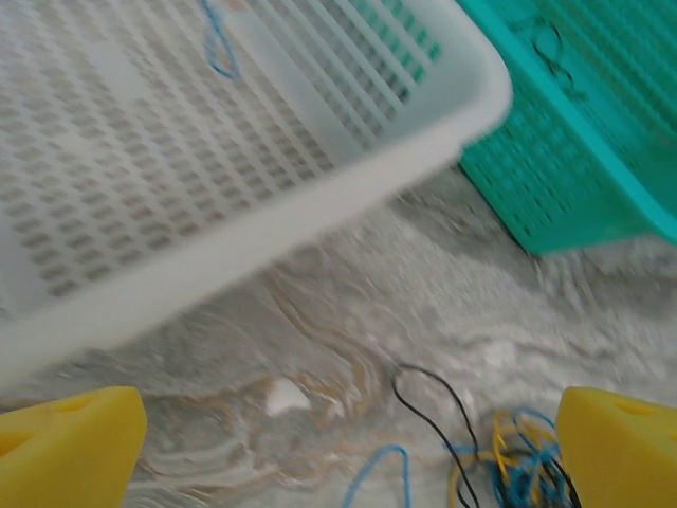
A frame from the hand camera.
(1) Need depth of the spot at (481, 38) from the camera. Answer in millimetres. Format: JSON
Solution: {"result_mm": 195}
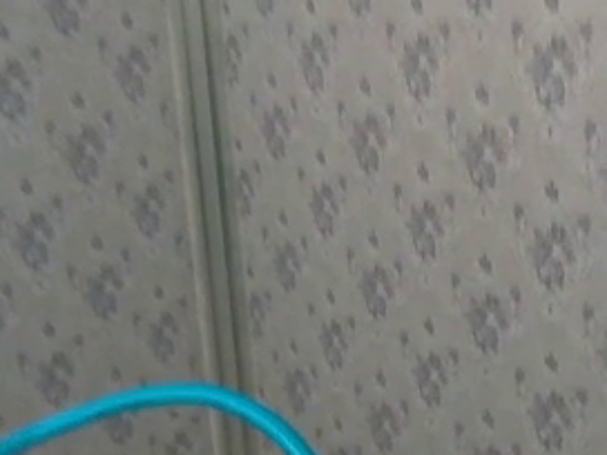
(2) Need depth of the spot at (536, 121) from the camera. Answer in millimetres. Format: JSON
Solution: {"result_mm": 593}
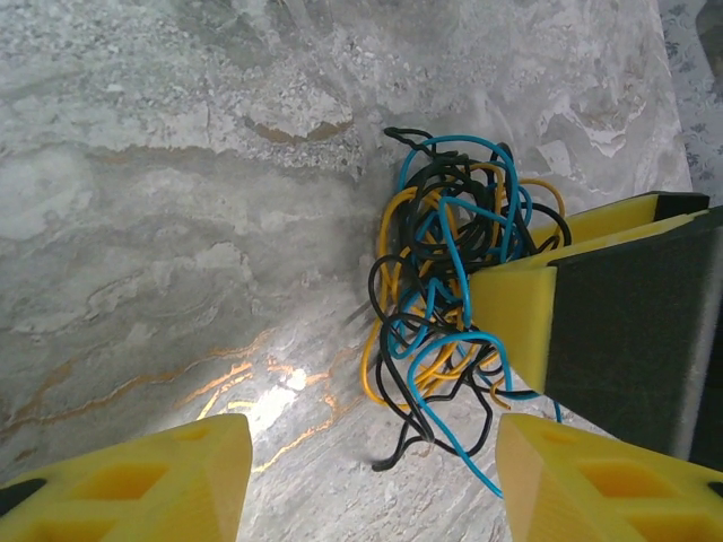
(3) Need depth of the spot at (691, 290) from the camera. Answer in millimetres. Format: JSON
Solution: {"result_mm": 93}
